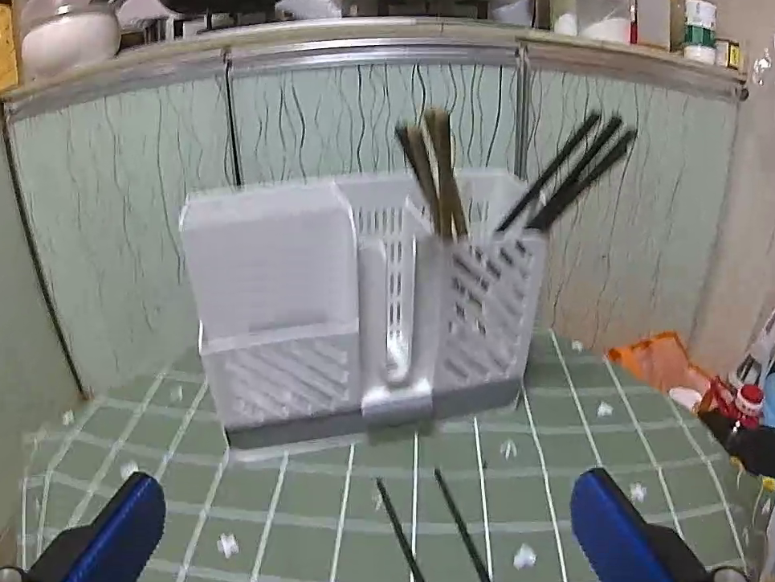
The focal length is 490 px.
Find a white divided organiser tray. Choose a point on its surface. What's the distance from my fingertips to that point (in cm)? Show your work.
Where the fingertips would meet: at (364, 471), depth ≈ 13.1 cm
White divided organiser tray: at (340, 320), depth ≈ 31.6 cm
Forward = object depth - fingertip depth = 31.6 - 13.1 = 18.5 cm
Right of the fingertips ≈ -1.6 cm
Down from the fingertips ≈ -4.9 cm
Distance = √(forward² + right² + down²) = √(18.5² + (-1.6)² + (-4.9)²) = 19.2 cm
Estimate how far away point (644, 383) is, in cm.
41.8
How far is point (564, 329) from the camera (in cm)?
86.0
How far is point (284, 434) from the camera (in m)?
0.351
